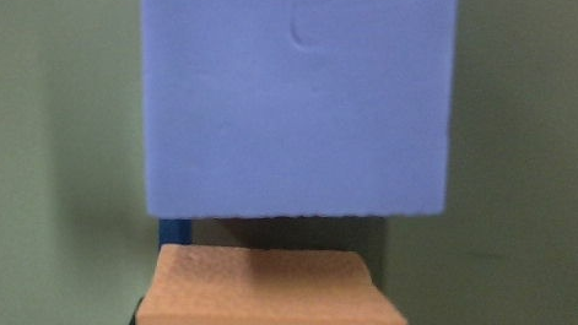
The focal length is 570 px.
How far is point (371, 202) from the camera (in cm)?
11.0
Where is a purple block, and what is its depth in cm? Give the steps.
Pixel: (300, 12)
Opposite edges: (144, 56), (452, 53)
Size in pixels = √((452 - 144)² + (56 - 53)²) = 308 px
Real size ≈ 5.7 cm
Distance = focal length · real size / size in pixels = 570 · 5.7 / 308 = 10.5 cm
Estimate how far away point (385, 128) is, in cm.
10.8
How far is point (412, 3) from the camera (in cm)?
10.4
